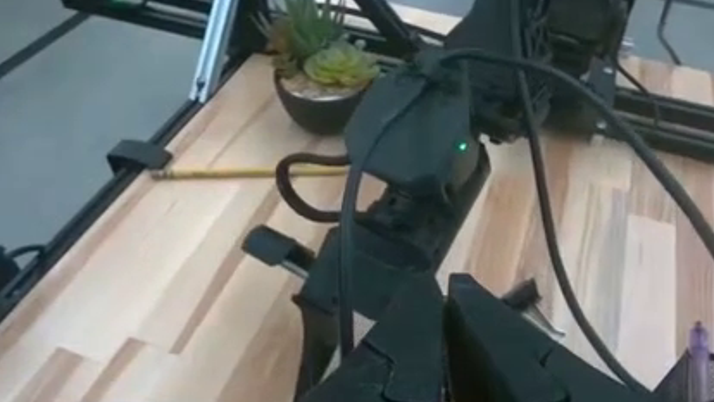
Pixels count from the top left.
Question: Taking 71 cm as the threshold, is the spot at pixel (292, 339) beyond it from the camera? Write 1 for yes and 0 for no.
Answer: 0

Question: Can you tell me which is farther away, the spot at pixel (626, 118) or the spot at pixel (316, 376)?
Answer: the spot at pixel (626, 118)

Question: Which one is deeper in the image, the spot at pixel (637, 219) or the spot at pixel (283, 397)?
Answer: the spot at pixel (637, 219)

